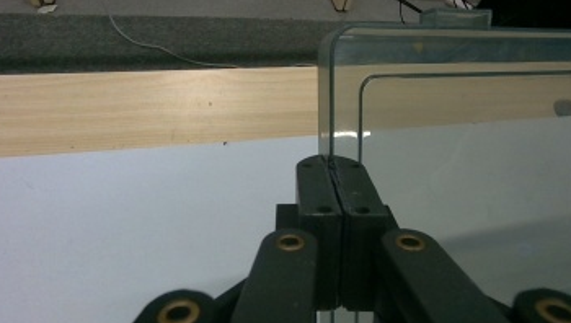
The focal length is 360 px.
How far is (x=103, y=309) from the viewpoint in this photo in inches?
6.65

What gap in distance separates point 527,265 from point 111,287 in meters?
0.215

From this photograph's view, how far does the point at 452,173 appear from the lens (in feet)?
0.595

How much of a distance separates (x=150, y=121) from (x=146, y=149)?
46 millimetres

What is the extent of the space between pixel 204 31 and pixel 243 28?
0.158 metres

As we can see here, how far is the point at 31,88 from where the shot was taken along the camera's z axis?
0.269 metres

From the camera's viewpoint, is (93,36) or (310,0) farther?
(310,0)

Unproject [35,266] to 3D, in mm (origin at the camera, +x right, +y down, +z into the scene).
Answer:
(-122, 51, 176)

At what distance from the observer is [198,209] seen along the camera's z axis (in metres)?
0.206

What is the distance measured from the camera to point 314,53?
4.675 feet

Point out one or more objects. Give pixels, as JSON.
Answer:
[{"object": "lid", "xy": [482, 129]}]

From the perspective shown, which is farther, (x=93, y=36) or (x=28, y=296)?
(x=93, y=36)

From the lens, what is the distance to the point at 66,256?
180mm

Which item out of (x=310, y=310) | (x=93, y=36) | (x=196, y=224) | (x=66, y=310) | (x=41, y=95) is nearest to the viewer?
(x=310, y=310)

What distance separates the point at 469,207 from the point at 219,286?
0.446 ft

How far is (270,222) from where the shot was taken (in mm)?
207

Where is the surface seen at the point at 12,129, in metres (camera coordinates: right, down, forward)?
(-0.185, -0.022, 0.245)

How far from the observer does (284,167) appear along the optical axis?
0.765 ft
